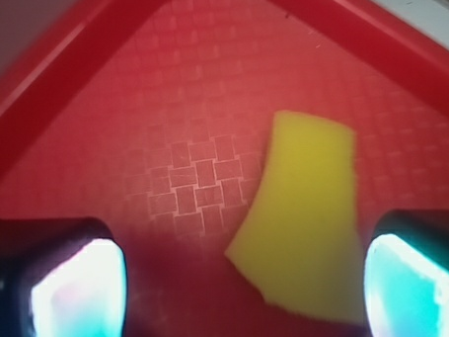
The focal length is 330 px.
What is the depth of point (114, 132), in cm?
12.2
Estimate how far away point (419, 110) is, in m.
0.13
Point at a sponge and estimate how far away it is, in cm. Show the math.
Position in the image: (302, 212)
Endpoints: (294, 112), (294, 312)
Size in the image = 312 − 112 = 200 px
Actual size ≈ 5.7 cm
Depth = focal length × actual size ÷ size in the image = 330 × 5.7 ÷ 200 = 9.4 cm
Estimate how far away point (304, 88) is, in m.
0.13
